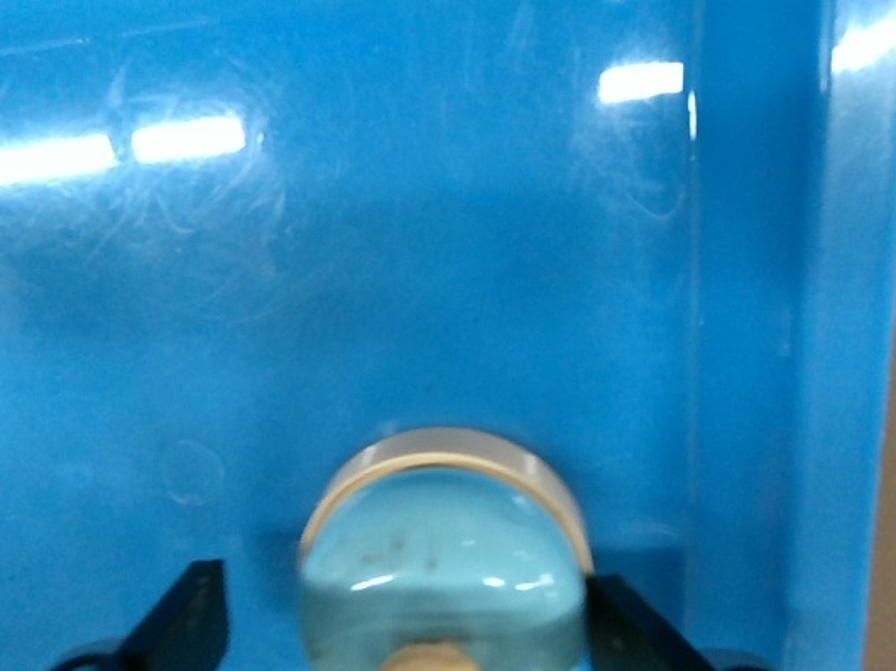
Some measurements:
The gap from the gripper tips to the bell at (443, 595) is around 51 mm.
